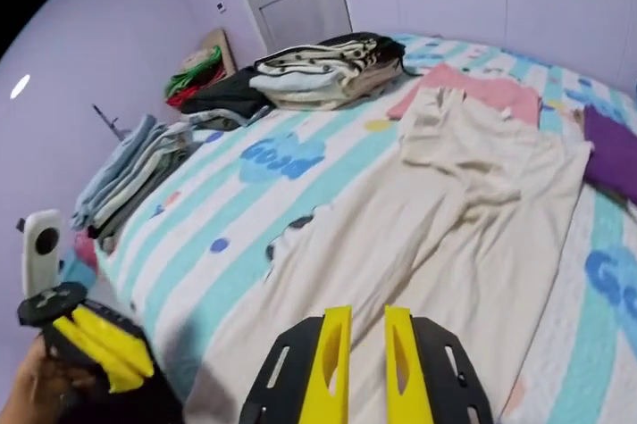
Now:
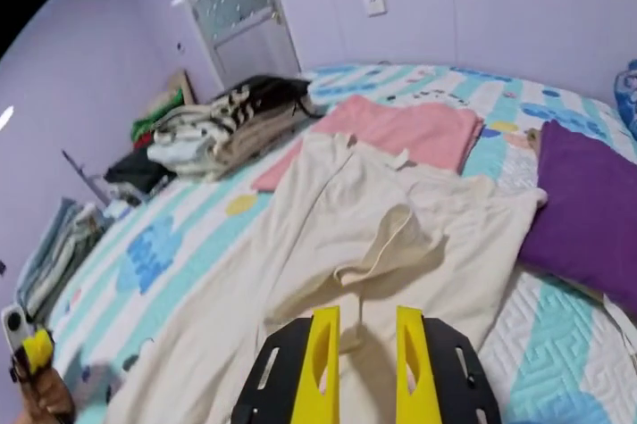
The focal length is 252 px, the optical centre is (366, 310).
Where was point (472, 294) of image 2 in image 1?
[566, 186]
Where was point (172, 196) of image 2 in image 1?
[283, 120]
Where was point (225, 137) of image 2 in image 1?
[355, 73]
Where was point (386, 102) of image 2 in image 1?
[463, 72]
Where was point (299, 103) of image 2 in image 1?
[400, 60]
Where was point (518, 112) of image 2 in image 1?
[563, 95]
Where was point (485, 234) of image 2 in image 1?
[566, 161]
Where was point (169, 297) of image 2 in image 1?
[336, 177]
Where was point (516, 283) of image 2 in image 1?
[583, 189]
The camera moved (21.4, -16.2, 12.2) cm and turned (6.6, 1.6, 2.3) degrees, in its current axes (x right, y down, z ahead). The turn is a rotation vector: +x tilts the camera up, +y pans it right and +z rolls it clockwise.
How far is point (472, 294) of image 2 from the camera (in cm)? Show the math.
In image 1: (566, 186)
Lens distortion: too large to triangulate
Estimated depth ≈ 20.9 cm
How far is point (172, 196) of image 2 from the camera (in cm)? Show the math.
In image 1: (283, 120)
Lens distortion: too large to triangulate
Estimated depth ≈ 47.7 cm
